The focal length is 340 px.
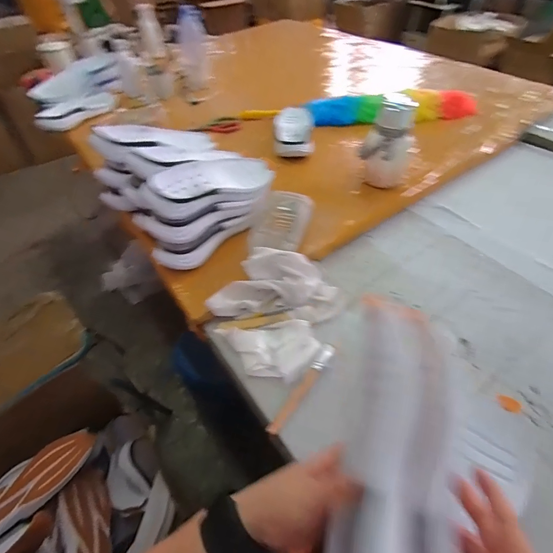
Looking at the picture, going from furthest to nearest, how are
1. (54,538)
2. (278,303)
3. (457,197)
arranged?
(457,197) > (54,538) > (278,303)

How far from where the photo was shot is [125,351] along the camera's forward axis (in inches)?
54.09

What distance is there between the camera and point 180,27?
4.032 feet

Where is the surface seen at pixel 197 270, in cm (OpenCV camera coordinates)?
(-15.0, -1.0, 64.6)

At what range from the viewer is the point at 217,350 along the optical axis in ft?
1.809

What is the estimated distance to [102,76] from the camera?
1.211 meters

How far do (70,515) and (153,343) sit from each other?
0.737 metres

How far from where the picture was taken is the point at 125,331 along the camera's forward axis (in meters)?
1.461

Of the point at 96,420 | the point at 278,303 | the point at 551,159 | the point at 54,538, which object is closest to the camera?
the point at 278,303

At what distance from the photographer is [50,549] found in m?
0.684

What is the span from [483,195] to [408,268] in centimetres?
91.9

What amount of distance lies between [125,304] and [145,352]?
0.271 meters

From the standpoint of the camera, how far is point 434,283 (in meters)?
0.646

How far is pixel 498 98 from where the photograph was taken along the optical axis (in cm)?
110.0

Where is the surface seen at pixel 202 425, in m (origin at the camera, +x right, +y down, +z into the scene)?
(-0.246, 0.497, 1.129)

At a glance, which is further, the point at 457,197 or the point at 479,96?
the point at 457,197

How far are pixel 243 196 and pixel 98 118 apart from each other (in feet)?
2.628

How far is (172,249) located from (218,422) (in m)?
0.712

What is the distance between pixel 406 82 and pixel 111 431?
1522 mm

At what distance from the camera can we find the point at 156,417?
1.159 meters

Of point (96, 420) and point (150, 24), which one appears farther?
point (150, 24)

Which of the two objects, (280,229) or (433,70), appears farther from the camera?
(433,70)

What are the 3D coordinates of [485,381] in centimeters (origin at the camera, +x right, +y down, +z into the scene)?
(31.5, 15.9, 50.5)
